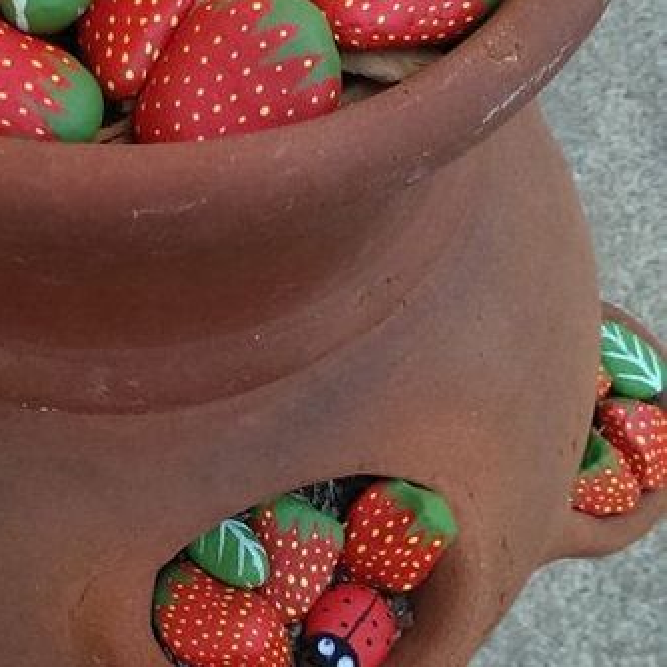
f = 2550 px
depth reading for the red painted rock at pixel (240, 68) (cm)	65.7
